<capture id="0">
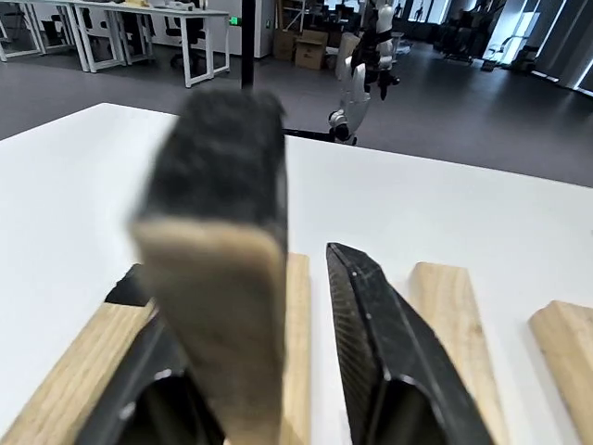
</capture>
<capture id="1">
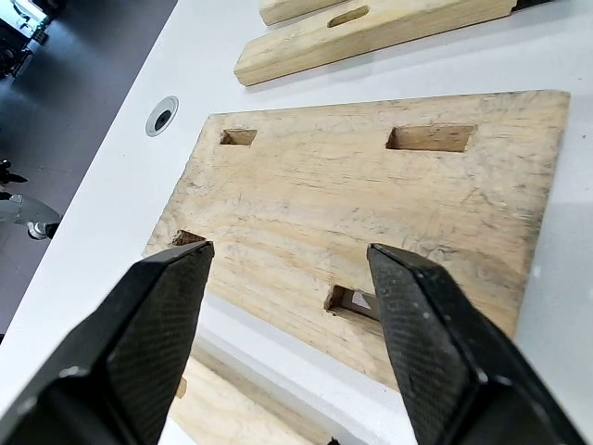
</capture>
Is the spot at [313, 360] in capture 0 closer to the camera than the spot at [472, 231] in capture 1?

no

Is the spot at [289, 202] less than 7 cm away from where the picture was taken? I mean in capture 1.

no

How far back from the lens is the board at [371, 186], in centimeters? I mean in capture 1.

14.1 cm

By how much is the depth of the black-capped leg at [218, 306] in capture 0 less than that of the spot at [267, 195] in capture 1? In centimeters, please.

13.8 cm

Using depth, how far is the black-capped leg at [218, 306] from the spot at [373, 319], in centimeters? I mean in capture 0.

3.6 cm

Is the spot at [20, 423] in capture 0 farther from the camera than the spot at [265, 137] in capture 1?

no

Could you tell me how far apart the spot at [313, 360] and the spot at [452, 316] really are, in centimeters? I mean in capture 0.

8.7 cm

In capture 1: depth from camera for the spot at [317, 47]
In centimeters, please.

22.8 cm

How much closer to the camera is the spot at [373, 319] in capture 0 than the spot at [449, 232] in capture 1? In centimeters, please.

5.5 cm

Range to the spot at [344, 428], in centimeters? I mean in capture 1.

13.8 cm

